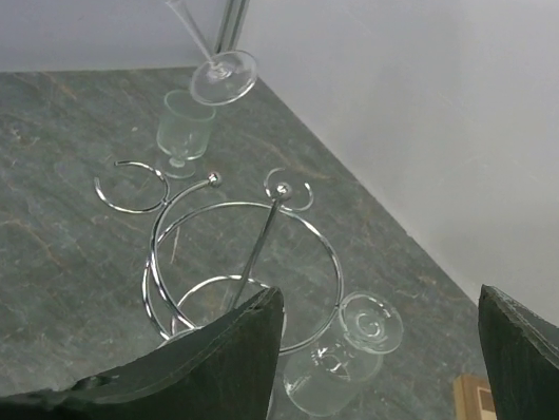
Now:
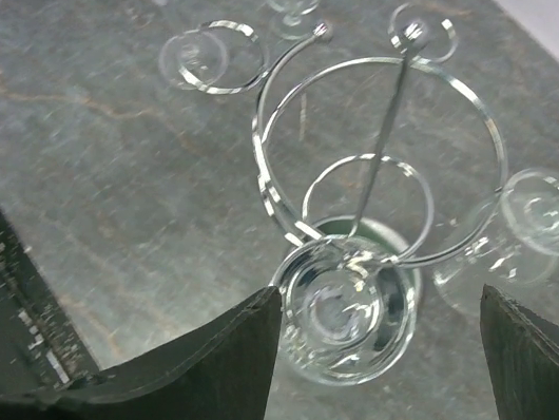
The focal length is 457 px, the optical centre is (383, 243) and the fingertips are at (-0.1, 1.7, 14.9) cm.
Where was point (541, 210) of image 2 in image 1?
[367, 322]
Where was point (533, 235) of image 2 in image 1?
[361, 340]
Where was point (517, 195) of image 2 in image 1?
[350, 311]
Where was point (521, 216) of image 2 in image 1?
[352, 326]
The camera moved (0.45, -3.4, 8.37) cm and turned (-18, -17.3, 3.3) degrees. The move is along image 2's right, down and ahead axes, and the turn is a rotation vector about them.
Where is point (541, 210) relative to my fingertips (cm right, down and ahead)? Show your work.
Same point in image 1: (367, 322)
Lens distortion: small
Corrected for the turn = (367, 322) rotated by (18, 17.3, -3.3) degrees = (509, 173)
Shift in y = 173 − 210 = -37 px
Pixels from centre = 173 − 243 = -70 px
Depth = (focal length × move down − pixels from centre × move ahead) / shift = (457 × (-3.4) − (-70) × 8.37) / (-37) = (-1553.8 − (-585.9)) / (-37) = -967.9 / (-37) = 26.2 cm
Right of the camera = (x − centre x) × depth / focal length = (541 − 383) × 26.2 / 457 = 9.1 cm
Down from the camera = (y − centre y) × depth / focal length = (210 − 243) × 26.2 / 457 = -1.9 cm
From the fingertips = (right, down, depth) − fingertips = (9.1, -1.9, 26.2) − (-0.1, 1.7, 14.9) = (9.2, -3.6, 11.3) cm
Would the fingertips close on that exact spot? no
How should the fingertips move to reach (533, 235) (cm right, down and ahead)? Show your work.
Same point in image 1: (361, 340)
Lens distortion: small
Corrected for the turn = (361, 340) rotated by (18, 17.3, -3.3) degrees = (503, 192)
Shift in y = 192 − 235 = -43 px
Pixels from centre = 192 − 243 = -51 px
Depth = (focal length × move down − pixels from centre × move ahead) / shift = (457 × (-3.4) − (-51) × 8.37) / (-43) = (-1553.8 − (-426.87)) / (-43) = -1126.93 / (-43) = 26.2 cm
Right of the camera = (x − centre x) × depth / focal length = (533 − 383) × 26.2 / 457 = 8.6 cm
Down from the camera = (y − centre y) × depth / focal length = (235 − 243) × 26.2 / 457 = -0.5 cm
From the fingertips = (right, down, depth) − fingertips = (8.6, -0.5, 26.2) − (-0.1, 1.7, 14.9) = (8.7, -2.2, 11.3) cm
Would the fingertips close on that exact spot? no
